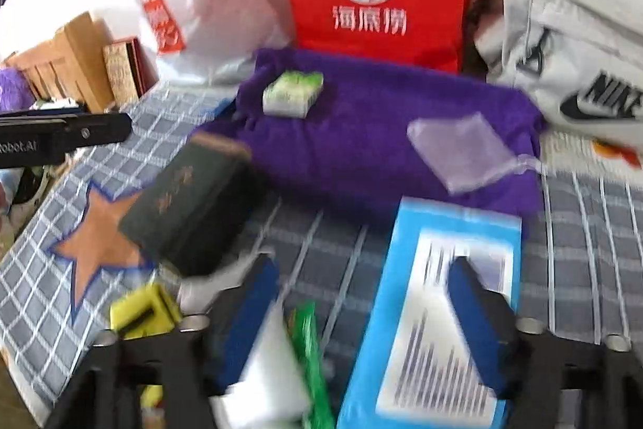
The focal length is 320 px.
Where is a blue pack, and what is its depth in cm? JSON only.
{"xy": [439, 324], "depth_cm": 16.3}
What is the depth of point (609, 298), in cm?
20.3
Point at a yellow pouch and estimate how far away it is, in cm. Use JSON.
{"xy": [143, 311], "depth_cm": 19.9}
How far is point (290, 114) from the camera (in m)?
0.357
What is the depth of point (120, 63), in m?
0.656
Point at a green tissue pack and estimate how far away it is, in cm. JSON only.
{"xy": [293, 93], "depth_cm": 34.5}
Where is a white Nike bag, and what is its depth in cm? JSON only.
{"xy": [601, 72], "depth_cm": 27.6}
